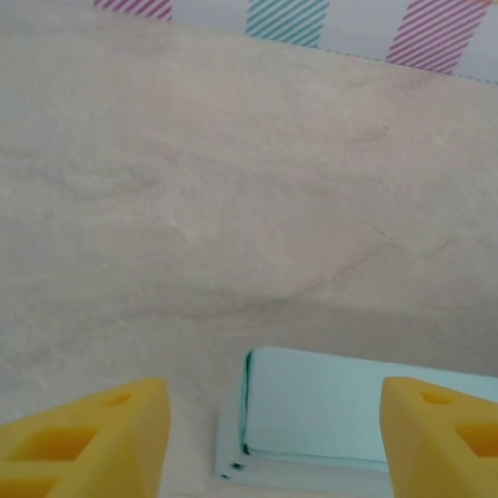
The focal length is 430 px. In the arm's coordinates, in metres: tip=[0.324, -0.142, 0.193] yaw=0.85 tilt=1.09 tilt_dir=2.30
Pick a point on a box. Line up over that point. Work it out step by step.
Box: pixel (297, 424)
Spot straight below the gripper: (199, 487)
Error right in the picture ≈ 0.027 m
Error up in the picture ≈ 0.013 m
Picture right, in the arm's axes = (cos(yaw), sin(yaw)) = (cos(0.85), sin(0.85)) = (0.660, 0.751)
Picture up, in the arm's axes = (-sin(yaw), cos(yaw)) = (-0.751, 0.660)
Move = error right * picture right + error up * picture up = 0.027 * (0.660, 0.751) + 0.013 * (-0.751, 0.660) = (0.008, 0.029) m
Target = tip + move = (0.324, -0.142) + (0.008, 0.029) = (0.332, -0.113) m
Distance to move = sqrt(0.008^2 + 0.029^2) = 0.030 m
Already lined up (within 0.02 m)? 0.030 >= 0.02, so no
